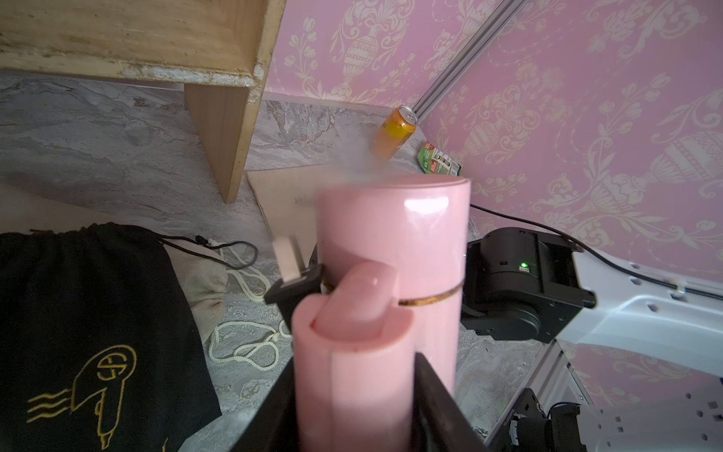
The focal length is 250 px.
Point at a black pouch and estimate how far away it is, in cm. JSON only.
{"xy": [106, 380], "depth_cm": 18.9}
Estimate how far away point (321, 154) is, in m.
0.532
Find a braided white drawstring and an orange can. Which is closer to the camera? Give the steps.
Braided white drawstring: pixel (232, 272), depth ≈ 34.7 cm
Orange can: pixel (397, 127), depth ≈ 54.8 cm
Comparison: 34.7 < 54.8
Answer: braided white drawstring
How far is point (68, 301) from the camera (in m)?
0.162
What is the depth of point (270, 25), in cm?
19.5
